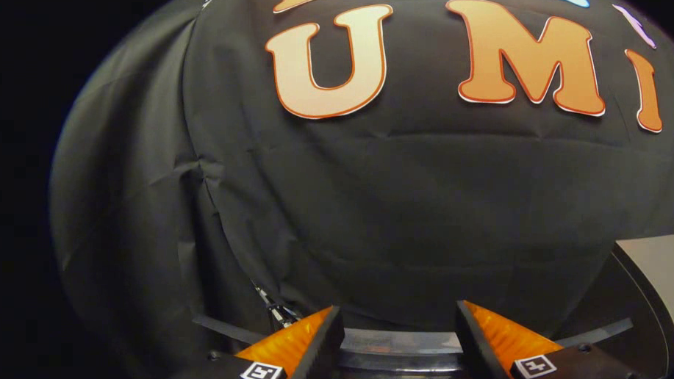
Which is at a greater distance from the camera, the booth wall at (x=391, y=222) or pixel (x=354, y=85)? The booth wall at (x=391, y=222), by depth.
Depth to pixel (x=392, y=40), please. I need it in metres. That's 0.404 m.
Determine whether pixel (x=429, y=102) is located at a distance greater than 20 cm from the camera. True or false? True.
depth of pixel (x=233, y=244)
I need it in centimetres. It's roughly 72.6 cm from the lens.
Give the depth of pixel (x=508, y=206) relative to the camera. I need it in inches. Roughly 17.0 in from the viewpoint.
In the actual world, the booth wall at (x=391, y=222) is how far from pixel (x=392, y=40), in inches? 19.5 in
